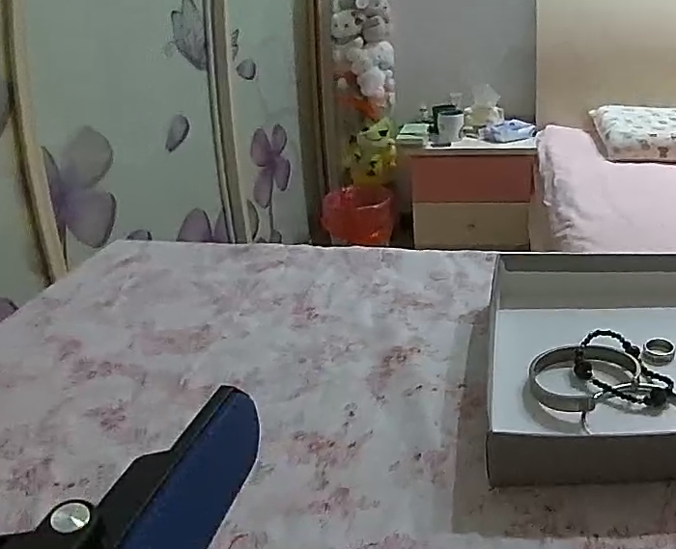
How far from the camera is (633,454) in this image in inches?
9.63

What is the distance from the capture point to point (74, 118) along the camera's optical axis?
1.062 m

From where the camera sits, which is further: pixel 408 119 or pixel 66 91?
pixel 408 119

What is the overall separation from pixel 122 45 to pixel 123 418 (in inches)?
41.77

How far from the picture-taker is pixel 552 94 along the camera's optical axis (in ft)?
6.956

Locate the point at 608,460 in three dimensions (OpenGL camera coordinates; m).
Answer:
(0.121, -0.091, -0.249)

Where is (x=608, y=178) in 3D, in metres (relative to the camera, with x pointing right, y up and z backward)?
(0.795, 0.281, -1.618)

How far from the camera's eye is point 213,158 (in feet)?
5.426

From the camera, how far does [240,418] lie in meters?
0.111

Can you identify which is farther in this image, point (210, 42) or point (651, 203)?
point (210, 42)

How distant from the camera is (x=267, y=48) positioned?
74.85 inches

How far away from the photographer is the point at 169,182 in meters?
1.442

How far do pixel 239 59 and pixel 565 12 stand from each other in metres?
1.256

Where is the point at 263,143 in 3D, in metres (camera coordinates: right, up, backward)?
(-0.256, 0.419, -1.923)

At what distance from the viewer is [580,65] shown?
6.729 ft

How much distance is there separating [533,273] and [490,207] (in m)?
1.727

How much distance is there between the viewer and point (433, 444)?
1.021ft

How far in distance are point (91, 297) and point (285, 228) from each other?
1.650 meters

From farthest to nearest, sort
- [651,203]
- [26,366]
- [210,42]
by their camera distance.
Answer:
[210,42]
[651,203]
[26,366]

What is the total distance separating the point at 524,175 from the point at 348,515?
1914mm

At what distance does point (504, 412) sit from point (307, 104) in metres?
2.142

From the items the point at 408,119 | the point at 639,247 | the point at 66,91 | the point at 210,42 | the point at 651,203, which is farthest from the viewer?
the point at 408,119

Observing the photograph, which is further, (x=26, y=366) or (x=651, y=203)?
(x=651, y=203)
